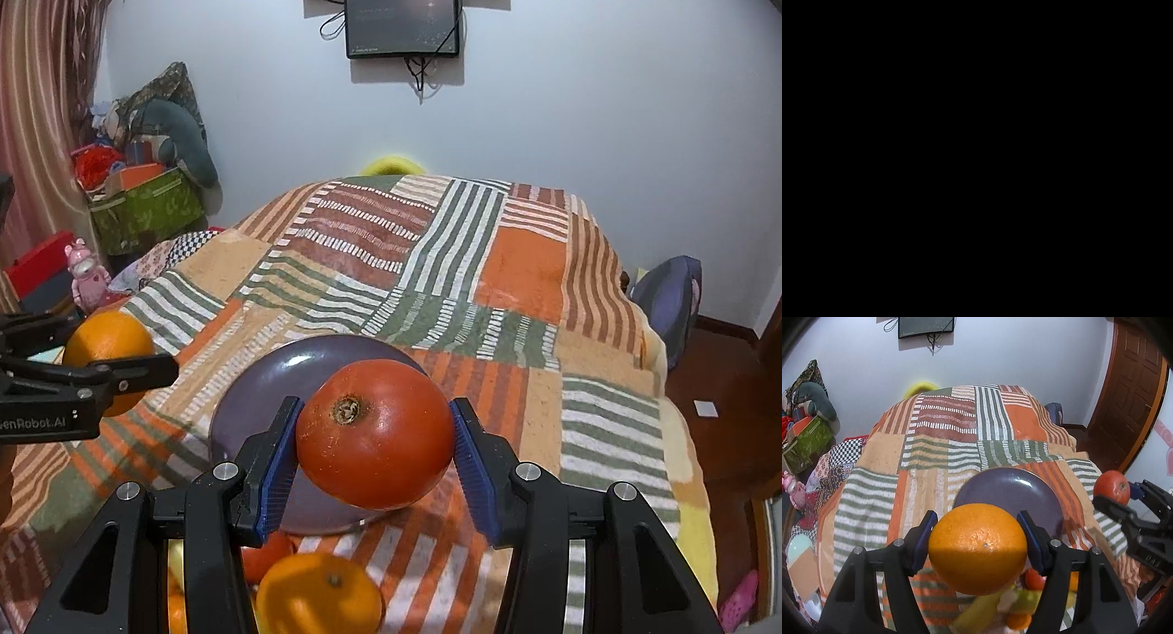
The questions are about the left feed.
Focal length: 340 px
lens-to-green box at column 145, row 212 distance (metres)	1.129
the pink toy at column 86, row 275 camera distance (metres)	0.670
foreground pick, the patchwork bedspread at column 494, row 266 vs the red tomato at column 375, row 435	red tomato
